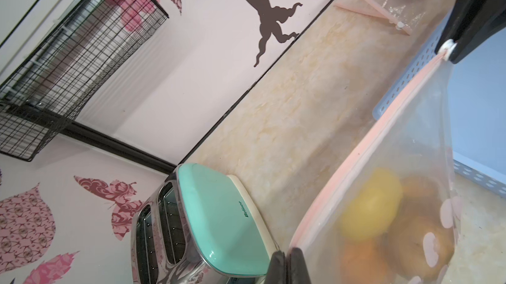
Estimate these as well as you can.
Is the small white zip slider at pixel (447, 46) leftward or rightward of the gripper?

Easy: right.

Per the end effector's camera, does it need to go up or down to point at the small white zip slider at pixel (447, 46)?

Camera frame says up.

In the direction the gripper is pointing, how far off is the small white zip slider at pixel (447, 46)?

Still 5.3 inches.

